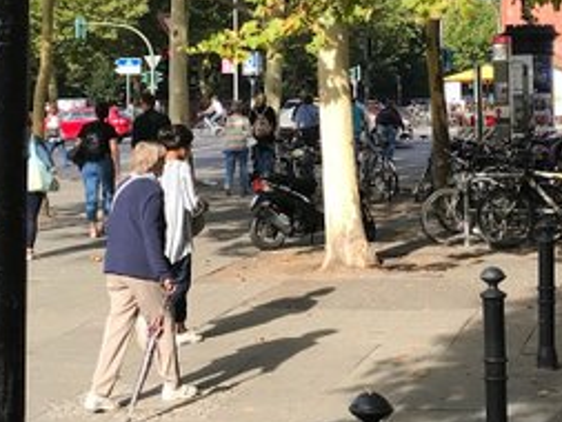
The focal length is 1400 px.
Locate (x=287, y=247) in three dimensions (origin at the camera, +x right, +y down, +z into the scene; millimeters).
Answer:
(82, 447, 17005)

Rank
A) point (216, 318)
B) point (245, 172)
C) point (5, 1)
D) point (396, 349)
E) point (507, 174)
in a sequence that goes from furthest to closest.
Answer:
point (245, 172) > point (507, 174) > point (216, 318) > point (396, 349) > point (5, 1)

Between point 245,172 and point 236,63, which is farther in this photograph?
point 245,172

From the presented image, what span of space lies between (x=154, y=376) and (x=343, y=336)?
178 centimetres

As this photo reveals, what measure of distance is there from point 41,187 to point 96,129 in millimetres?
1959

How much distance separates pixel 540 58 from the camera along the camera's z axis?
2913cm

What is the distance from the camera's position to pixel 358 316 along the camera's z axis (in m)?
11.5

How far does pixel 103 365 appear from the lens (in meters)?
8.34

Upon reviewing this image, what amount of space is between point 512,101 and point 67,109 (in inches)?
1336

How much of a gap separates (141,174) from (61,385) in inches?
65.8

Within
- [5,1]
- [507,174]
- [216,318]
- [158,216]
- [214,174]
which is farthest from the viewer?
[214,174]

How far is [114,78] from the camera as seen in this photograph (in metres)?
77.1

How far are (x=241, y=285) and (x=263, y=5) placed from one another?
2.75 metres

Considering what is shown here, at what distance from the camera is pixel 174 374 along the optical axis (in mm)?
8607

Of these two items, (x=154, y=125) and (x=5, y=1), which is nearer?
(x=5, y=1)

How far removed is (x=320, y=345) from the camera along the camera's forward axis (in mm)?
10323

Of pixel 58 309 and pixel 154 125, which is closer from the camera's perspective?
pixel 58 309

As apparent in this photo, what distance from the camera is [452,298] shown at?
12226 millimetres

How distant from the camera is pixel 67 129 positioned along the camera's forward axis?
54094mm

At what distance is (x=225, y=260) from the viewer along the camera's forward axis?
15981mm

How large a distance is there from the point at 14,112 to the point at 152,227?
212 inches

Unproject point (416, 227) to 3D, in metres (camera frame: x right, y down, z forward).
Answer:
(1.82, 0.22, 18.70)

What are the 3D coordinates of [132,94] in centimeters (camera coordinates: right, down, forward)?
(-762, -595, 7222)
